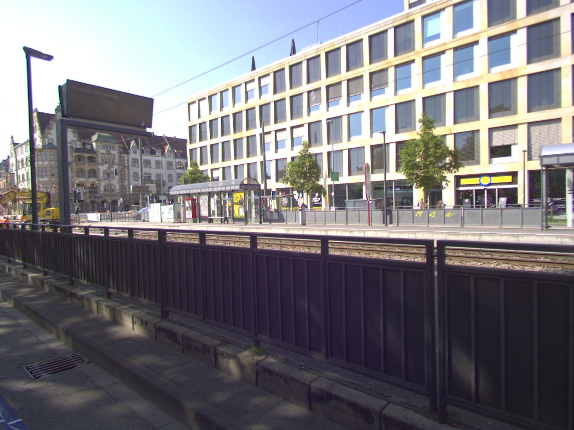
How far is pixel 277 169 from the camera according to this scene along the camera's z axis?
154ft

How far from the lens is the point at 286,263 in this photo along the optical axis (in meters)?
6.92

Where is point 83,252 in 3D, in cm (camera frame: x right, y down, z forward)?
(-303, 53, 518)

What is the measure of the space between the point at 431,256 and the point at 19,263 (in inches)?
401

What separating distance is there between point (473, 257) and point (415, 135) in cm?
2783

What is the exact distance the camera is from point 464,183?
3264 centimetres

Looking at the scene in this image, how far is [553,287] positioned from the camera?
451cm

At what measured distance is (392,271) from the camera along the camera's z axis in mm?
5749

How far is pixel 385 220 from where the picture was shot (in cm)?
1811

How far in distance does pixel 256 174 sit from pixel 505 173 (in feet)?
94.6

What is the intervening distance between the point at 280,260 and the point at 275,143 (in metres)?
40.9

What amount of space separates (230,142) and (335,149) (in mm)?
18158

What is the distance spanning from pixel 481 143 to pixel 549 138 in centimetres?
461

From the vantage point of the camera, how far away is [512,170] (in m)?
30.1

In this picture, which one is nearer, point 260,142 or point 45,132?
point 260,142

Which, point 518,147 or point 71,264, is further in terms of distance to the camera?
point 518,147

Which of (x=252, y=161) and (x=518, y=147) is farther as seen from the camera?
(x=252, y=161)

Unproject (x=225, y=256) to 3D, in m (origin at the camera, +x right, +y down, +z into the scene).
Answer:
(-1.40, 0.92, 8.10)

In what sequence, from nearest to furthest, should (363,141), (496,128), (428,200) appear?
(428,200) < (496,128) < (363,141)

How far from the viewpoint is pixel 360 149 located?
128ft

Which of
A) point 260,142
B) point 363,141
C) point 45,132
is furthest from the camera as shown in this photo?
point 45,132

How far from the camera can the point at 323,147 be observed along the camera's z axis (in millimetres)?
41852

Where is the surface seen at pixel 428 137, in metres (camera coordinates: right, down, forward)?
(10.72, -5.77, 27.85)
